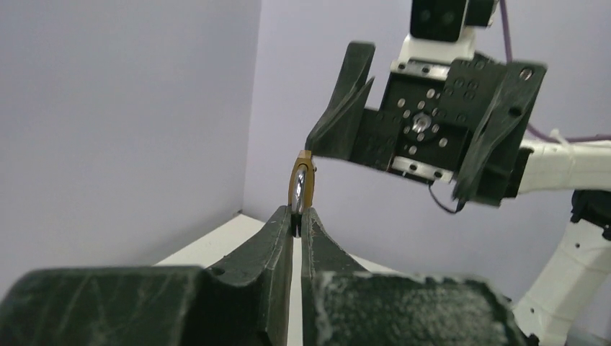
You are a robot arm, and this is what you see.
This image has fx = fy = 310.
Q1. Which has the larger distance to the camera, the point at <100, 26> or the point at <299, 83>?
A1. The point at <299, 83>

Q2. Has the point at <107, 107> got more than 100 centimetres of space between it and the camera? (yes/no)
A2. No

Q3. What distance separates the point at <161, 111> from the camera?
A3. Approx. 67.6 centimetres

